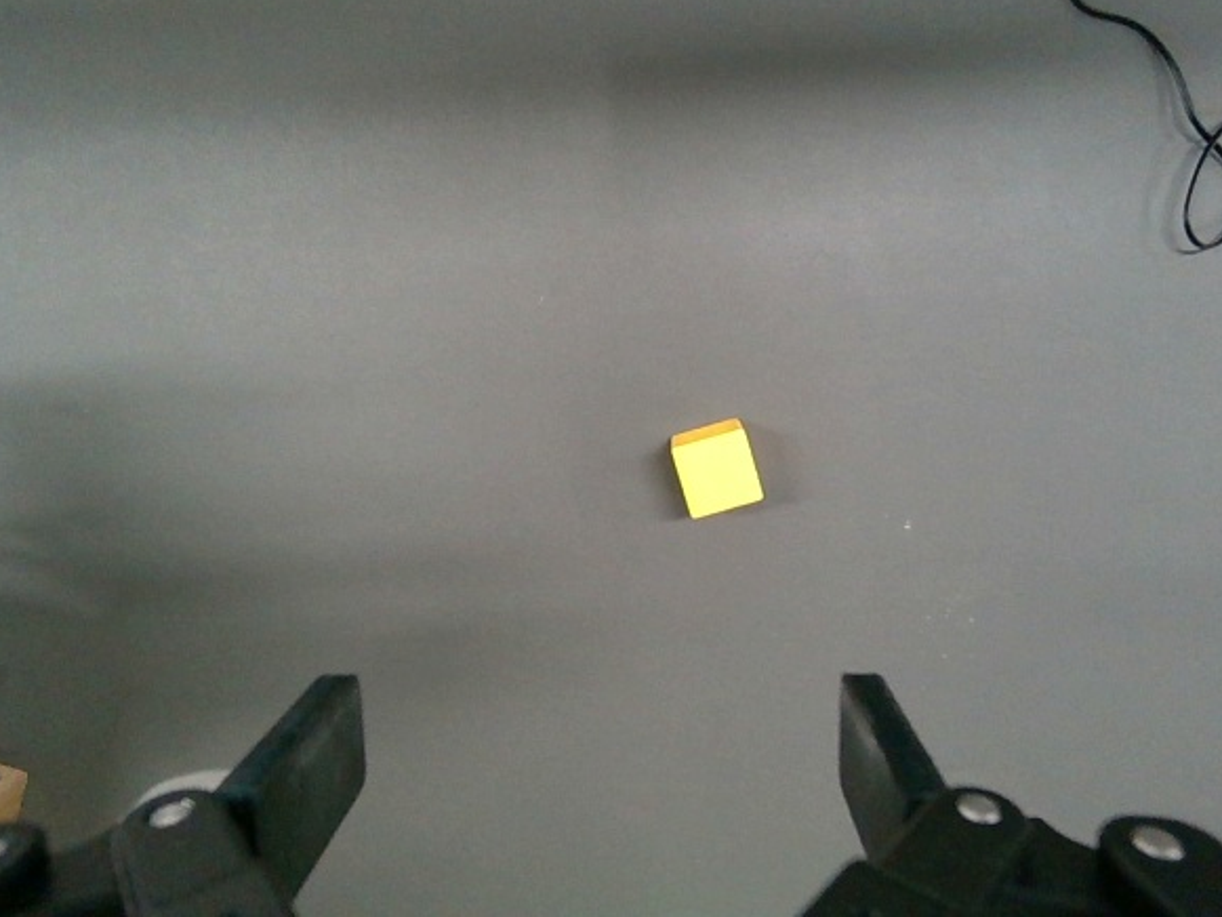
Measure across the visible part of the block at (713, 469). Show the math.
True span ≈ 5.3 cm
Opposite edges: (677, 480), (754, 458)
Apparent span = √((754 - 677)² + (480 - 458)²) = 80 px
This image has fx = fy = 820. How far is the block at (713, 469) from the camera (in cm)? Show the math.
Depth = focal length × true span / apparent span = 820 × 5.3 / 80 = 54.3 cm
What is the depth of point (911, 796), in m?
0.112
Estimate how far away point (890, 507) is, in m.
0.593
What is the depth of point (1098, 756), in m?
0.615
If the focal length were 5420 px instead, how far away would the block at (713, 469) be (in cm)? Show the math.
Depth = focal length × true span / apparent span = 5420 × 5.3 / 80 = 359.1 cm
